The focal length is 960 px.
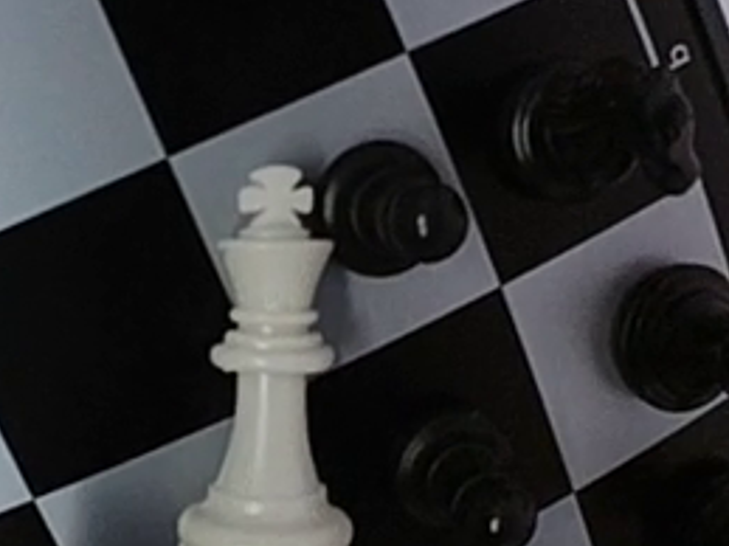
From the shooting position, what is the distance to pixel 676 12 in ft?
0.404

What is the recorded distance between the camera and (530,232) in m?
0.121

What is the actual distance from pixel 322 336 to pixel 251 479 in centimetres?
2.1

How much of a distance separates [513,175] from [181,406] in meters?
0.049

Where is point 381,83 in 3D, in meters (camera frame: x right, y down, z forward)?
(0.002, -0.022, 0.113)

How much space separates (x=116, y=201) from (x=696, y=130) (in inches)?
3.03

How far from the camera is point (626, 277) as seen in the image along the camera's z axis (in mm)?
126

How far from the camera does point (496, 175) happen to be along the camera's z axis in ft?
0.391

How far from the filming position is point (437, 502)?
11.4 cm

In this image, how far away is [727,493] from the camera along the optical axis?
0.423 ft

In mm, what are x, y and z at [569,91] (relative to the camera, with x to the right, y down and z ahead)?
(24, -20, 108)

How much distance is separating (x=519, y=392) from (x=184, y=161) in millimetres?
52

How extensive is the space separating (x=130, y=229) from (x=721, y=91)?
0.267ft

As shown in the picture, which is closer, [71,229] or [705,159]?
[71,229]

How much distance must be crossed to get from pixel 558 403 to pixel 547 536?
19 millimetres

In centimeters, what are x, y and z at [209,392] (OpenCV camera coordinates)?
(-1.8, 1.4, 11.3)

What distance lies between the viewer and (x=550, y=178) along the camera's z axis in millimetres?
114

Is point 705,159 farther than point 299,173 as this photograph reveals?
Yes

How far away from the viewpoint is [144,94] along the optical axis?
10.6 cm

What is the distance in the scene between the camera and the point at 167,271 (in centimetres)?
11.0
